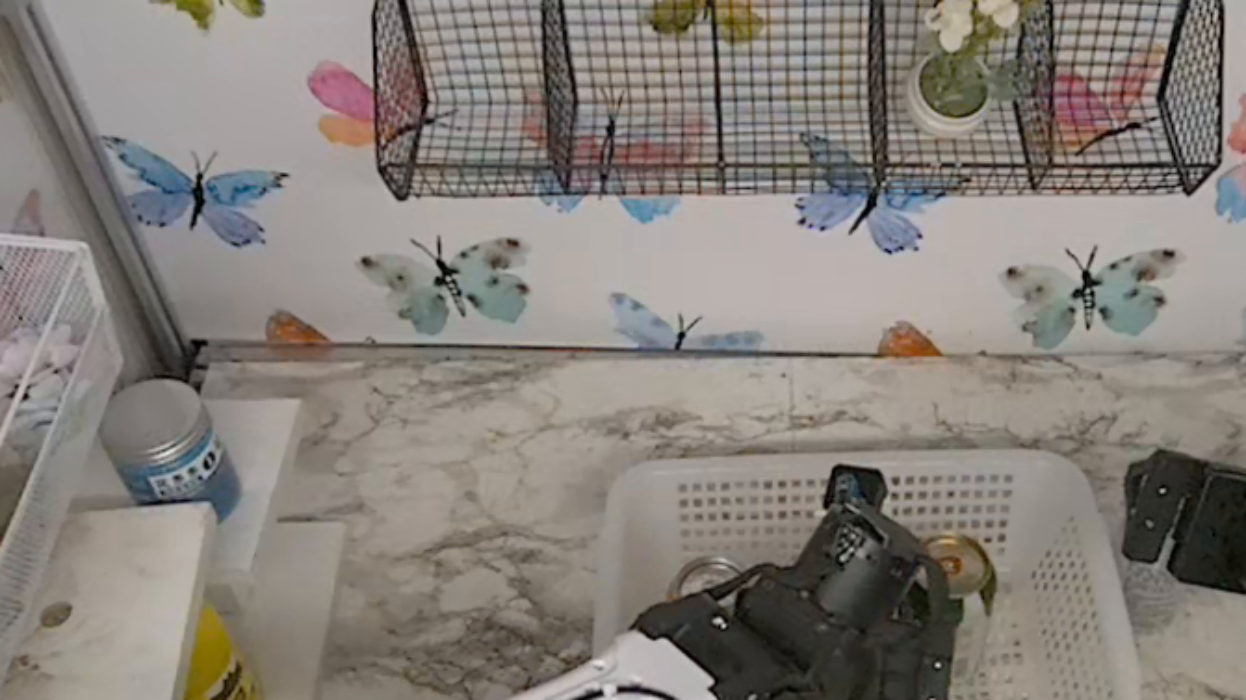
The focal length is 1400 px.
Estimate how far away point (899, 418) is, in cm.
119.1
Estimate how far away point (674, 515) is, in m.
1.040
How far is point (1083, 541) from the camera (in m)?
0.988
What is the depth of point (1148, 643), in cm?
104.4
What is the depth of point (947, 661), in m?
0.814
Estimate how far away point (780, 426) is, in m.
1.183
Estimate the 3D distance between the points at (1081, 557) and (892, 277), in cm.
32.8
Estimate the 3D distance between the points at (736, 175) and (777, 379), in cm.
27.2
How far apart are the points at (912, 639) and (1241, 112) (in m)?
0.553
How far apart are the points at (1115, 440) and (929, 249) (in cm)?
22.4
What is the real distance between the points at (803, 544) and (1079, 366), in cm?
60.2
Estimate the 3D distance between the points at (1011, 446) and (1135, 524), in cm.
38.2
